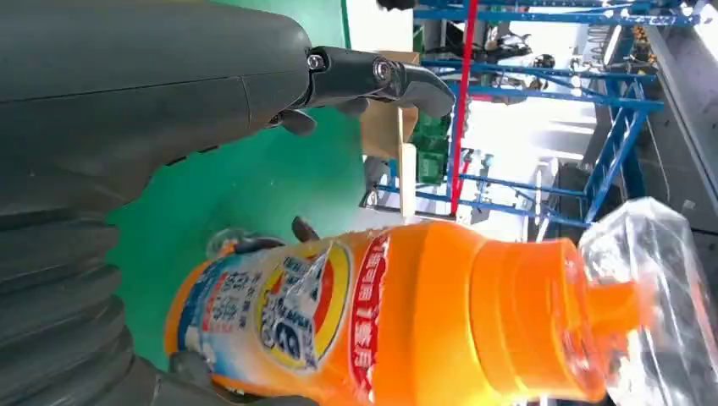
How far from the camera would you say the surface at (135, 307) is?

That's 39.4 centimeters.

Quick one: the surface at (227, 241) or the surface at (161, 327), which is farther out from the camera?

It's the surface at (227, 241).

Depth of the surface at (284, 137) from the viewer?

Depth: 61.4 centimeters.

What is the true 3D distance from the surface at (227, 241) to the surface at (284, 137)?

I get 20.9 centimeters.

